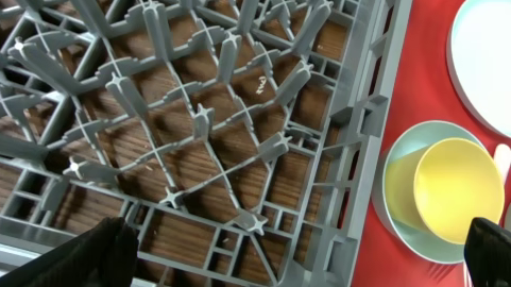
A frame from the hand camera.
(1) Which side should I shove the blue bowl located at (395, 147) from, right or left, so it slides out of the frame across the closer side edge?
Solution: Left.
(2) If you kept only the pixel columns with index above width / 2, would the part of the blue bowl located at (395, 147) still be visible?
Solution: Yes.
